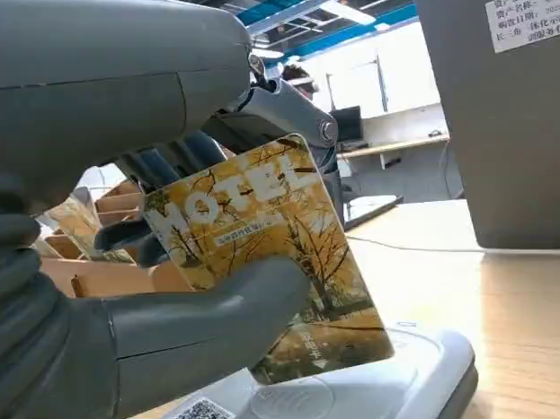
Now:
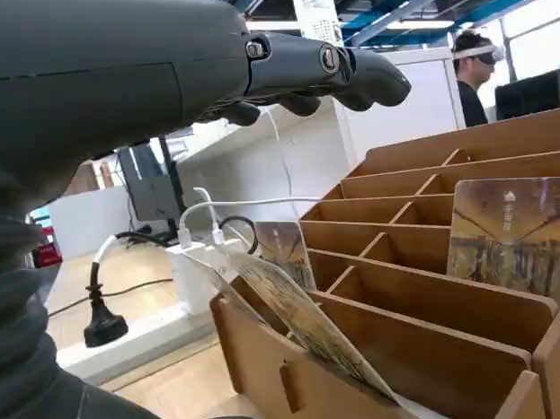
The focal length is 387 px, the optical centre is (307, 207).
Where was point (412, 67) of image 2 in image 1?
hidden
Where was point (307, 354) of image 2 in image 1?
[88, 261]
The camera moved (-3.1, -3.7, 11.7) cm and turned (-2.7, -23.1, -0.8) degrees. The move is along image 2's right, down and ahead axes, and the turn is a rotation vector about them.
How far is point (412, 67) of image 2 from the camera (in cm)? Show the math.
In image 1: hidden, so can't triangulate
Estimated depth: about 48.2 cm
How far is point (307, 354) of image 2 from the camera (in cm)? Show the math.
In image 1: (88, 261)
Lens distortion: small
With the camera's turn undone = (88, 261) rotated by (2.7, 23.1, 0.8) degrees = (264, 235)
Shift in y = 235 - 354 = -119 px
Pixels from centre = 235 - 207 = 28 px
Depth = (focal length * move down - pixels from centre * move ahead) / shift = (387 * (-3.7) - 28 * 11.7) / (-119) = (-1431.9 - 327.6) / (-119) = -1759.5 / (-119) = 14.8 cm
